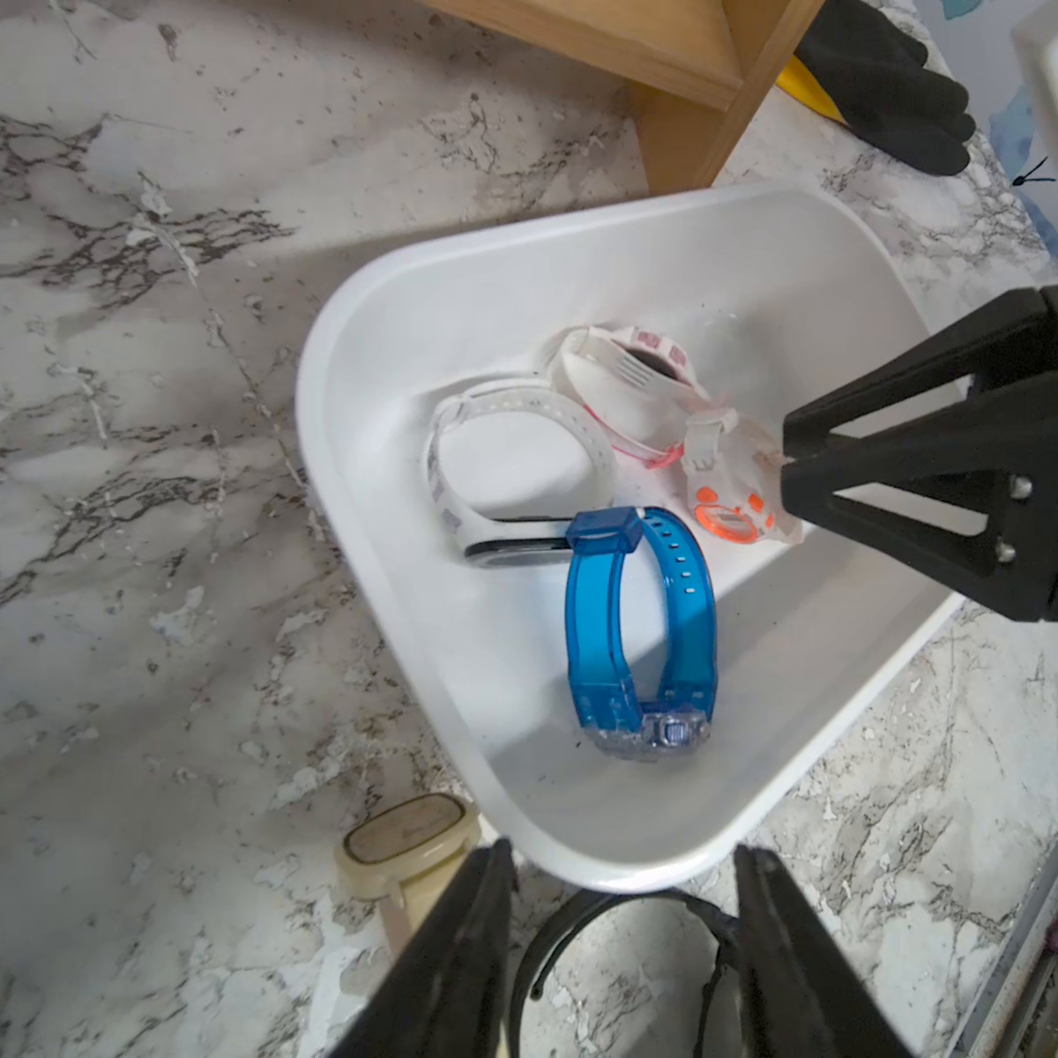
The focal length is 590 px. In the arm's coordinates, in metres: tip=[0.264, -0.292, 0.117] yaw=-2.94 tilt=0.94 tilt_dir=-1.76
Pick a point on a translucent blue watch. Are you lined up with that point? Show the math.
Translucent blue watch: pixel (637, 729)
Where the gripper would land if it went straight down: (538, 854)
Gap right in the image ≈ 0.039 m
Gap up in the image ≈ 0.028 m
Image right, in the arm's axes = (cos(yaw), sin(yaw)) = (cos(-2.94), sin(-2.94)) = (-0.980, -0.200)
Image up, in the arm's axes = (-sin(yaw), cos(yaw)) = (0.200, -0.980)
Move = gap right × image right + gap up × image up = 0.039 × (-0.980, -0.200) + 0.028 × (0.200, -0.980) = (-0.033, -0.035) m
Goal = tip + move = (0.264, -0.292) + (-0.033, -0.035) = (0.231, -0.327) m
Length of the move = √((-0.033)² + (-0.035)²) = 0.048 m
Lined up (within 0.02 m)? 0.048 ≥ 0.02, so no
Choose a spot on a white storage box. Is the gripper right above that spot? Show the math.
White storage box: pixel (755, 273)
Where the gripper would land if it went straight down: (538, 854)
Gap right in the image ≈ 0.098 m
Gap up in the image ≈ 0.209 m
Image right, in the arm's axes = (cos(yaw), sin(yaw)) = (cos(-2.94), sin(-2.94)) = (-0.980, -0.200)
Image up, in the arm's axes = (-sin(yaw), cos(yaw)) = (0.200, -0.980)
Move = gap right × image right + gap up × image up = 0.098 × (-0.980, -0.200) + 0.209 × (0.200, -0.980) = (-0.054, -0.224) m
Goal = tip + move = (0.264, -0.292) + (-0.054, -0.224) = (0.210, -0.516) m
Length of the move = √((-0.054)² + (-0.224)²) = 0.230 m
Lined up (within 0.02 m)? 0.230 ≥ 0.02, so no
